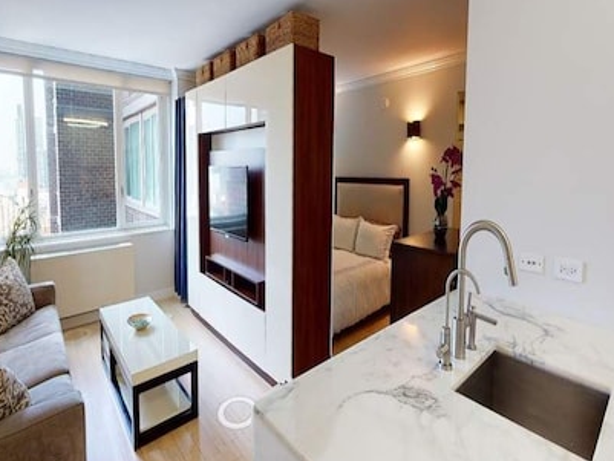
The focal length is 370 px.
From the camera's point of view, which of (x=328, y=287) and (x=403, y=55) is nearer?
(x=328, y=287)

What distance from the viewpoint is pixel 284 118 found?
2419 millimetres

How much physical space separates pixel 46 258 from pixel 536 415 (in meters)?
3.84

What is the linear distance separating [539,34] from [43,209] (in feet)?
13.7

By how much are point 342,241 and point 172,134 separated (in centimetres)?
235

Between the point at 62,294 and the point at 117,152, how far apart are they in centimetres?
163

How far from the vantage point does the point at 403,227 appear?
4.14 m

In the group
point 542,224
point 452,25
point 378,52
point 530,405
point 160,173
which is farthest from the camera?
point 160,173

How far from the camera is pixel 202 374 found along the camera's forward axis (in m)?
2.84

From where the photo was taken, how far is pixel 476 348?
4.34 ft

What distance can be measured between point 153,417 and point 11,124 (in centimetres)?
308

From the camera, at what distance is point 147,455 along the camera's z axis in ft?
6.75

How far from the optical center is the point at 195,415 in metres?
2.35

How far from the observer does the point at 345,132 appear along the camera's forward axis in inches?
190

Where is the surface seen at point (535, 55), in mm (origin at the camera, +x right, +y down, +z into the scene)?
(932, -729, 1586)

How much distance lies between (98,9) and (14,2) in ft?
1.77

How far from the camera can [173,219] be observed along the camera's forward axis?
4305 millimetres

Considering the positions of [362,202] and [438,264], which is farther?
[362,202]

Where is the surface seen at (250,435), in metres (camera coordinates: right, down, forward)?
(-0.35, 1.22, 2.23)

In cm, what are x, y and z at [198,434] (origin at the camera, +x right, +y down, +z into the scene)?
(-67, 122, 223)

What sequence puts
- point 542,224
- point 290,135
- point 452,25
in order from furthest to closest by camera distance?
1. point 452,25
2. point 290,135
3. point 542,224

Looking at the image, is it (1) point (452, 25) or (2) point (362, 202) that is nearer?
(1) point (452, 25)

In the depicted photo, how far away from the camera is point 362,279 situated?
3492mm
